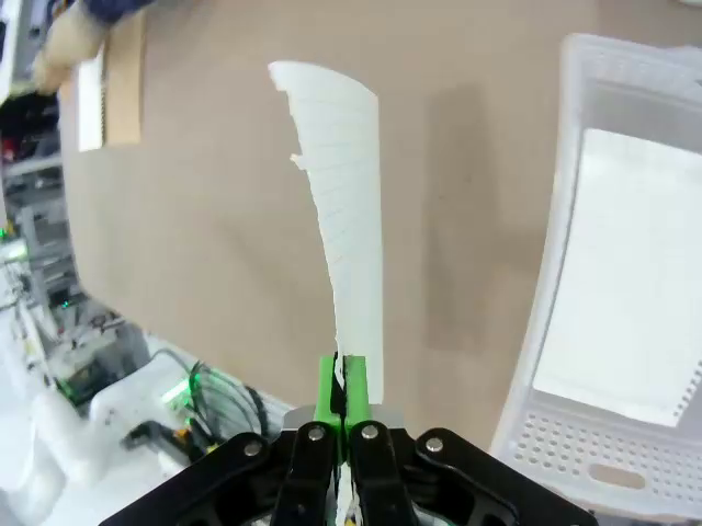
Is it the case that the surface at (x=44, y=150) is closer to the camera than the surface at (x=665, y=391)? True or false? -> False.
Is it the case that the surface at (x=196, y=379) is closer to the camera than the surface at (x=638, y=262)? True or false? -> False.
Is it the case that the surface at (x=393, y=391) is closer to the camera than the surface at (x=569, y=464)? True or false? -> False.
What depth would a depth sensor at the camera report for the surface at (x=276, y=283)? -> 42.9 centimeters.
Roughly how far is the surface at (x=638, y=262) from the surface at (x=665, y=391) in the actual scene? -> 11.2 centimeters.
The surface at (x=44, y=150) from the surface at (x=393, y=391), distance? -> 378.4 centimeters.
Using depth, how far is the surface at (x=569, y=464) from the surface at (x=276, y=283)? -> 33.4 centimeters.
